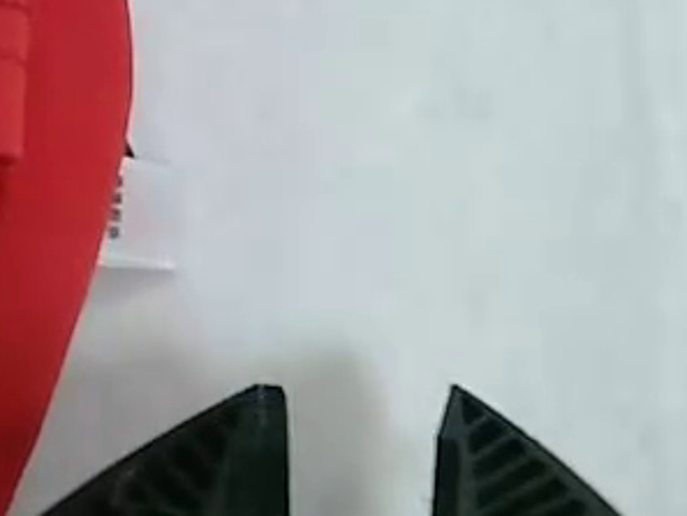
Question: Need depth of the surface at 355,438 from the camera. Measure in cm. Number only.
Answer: 13.9

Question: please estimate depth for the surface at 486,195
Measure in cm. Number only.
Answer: 14.1

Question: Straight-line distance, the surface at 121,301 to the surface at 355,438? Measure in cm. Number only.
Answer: 3.6

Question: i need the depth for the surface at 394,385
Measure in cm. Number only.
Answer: 13.9

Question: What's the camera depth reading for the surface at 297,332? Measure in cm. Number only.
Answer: 14.1

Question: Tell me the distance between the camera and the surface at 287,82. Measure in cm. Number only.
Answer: 14.0

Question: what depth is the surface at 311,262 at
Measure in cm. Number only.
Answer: 13.9

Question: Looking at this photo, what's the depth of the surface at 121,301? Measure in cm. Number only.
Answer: 14.0

